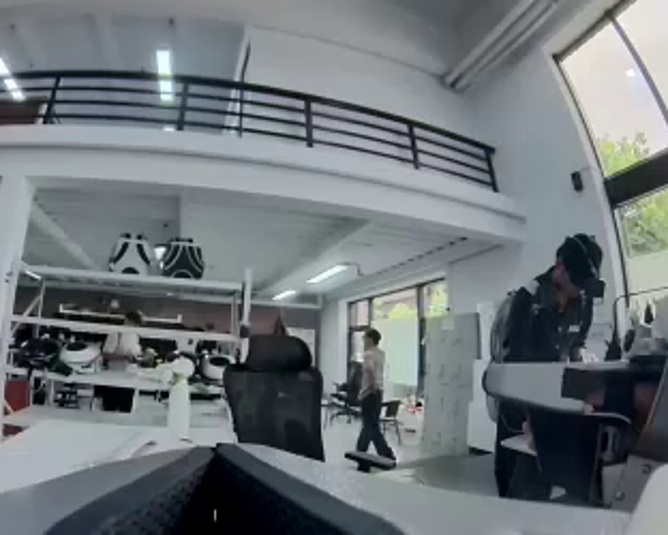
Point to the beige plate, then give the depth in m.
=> No beige plate in view, so I can't say.
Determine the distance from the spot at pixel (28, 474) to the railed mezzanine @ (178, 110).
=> About 3.14 metres, straight-line.
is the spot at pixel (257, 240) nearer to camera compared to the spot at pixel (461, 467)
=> no
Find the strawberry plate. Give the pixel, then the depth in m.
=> I'd need a view that shows the strawberry plate, and this one doesn't.
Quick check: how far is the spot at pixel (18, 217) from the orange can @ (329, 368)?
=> The camera can't see the orange can from here.
